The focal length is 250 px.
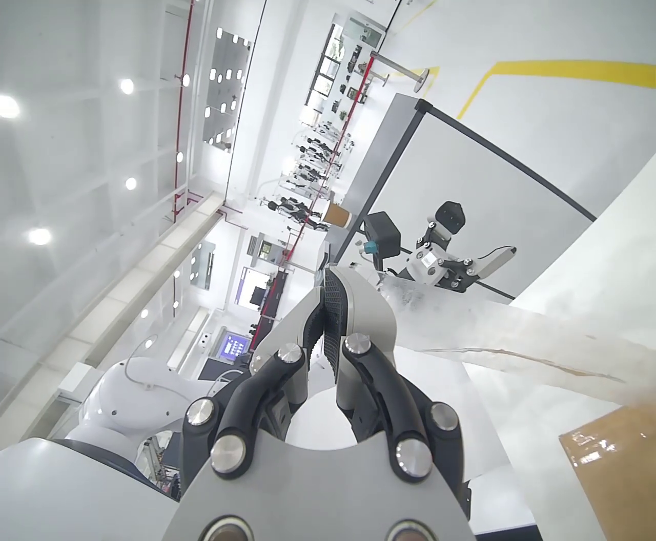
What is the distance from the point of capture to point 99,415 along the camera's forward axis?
319 mm

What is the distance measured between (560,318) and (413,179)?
0.444 metres

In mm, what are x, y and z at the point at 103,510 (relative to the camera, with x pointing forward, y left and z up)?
(225, 212, -225)

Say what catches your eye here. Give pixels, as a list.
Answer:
- clear tape strip [462, 328]

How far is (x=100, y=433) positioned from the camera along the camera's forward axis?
309 millimetres

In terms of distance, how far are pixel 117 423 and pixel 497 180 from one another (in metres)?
0.927

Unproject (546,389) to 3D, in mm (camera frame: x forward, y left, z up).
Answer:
(395, -374, -184)

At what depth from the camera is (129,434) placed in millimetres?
330

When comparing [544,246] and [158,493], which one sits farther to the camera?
[544,246]

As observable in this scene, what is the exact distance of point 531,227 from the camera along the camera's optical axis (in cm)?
70.8

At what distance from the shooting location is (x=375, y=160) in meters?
0.762

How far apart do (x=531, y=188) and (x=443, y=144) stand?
29.1cm

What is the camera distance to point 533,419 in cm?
39.5

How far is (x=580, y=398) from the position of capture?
34.4 centimetres

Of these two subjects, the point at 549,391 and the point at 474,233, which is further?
the point at 474,233

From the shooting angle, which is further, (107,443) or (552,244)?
(552,244)

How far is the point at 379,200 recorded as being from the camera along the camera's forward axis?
69.5 centimetres
